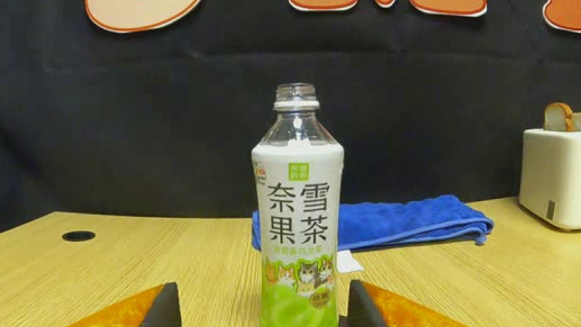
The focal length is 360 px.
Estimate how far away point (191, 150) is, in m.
0.468
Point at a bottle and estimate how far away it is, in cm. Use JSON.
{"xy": [298, 156], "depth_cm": 16.2}
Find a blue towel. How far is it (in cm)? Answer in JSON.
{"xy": [437, 218], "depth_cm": 35.0}
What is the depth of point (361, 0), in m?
0.416
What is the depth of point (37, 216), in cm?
50.3
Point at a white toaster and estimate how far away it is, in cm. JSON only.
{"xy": [562, 207], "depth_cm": 29.3}
